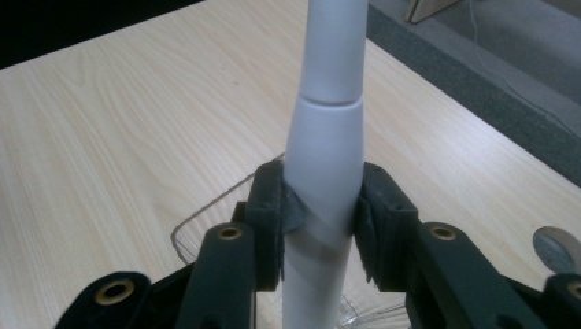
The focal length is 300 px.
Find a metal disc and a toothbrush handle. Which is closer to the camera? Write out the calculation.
Metal disc: pixel (558, 247), depth ~ 28.8 cm
Toothbrush handle: pixel (322, 170), depth ~ 8.4 cm
Compare the depths: 8.4 < 28.8
Answer: toothbrush handle
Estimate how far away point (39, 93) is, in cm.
34.6
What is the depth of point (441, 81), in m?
1.353
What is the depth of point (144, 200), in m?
0.280
